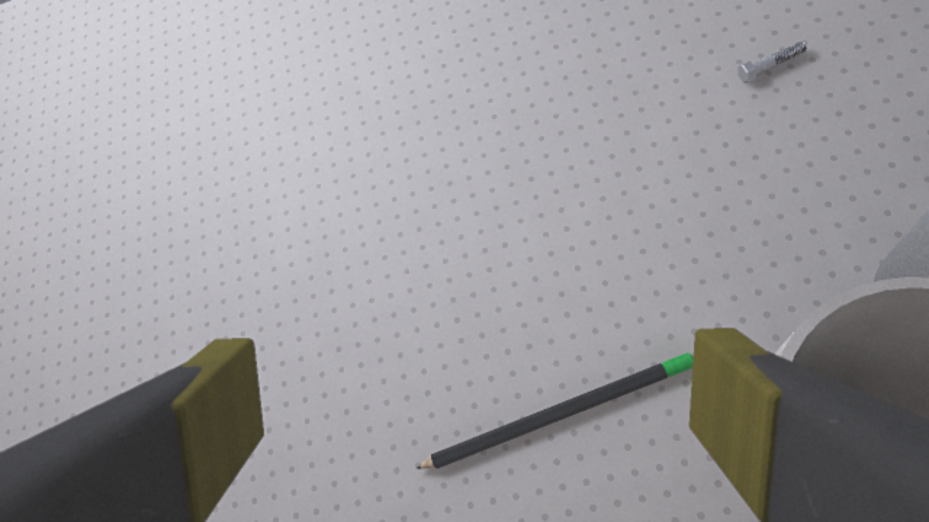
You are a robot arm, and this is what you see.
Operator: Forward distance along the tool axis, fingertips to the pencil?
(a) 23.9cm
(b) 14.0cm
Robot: b
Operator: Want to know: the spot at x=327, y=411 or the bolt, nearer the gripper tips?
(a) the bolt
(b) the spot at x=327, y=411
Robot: b
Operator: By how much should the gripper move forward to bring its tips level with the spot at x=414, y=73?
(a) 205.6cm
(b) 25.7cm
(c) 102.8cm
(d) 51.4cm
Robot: b
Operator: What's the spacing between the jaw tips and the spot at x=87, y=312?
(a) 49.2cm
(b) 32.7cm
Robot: b
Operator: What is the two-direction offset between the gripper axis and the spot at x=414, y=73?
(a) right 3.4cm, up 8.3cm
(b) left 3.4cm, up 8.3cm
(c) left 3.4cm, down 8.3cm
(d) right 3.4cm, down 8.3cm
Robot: b
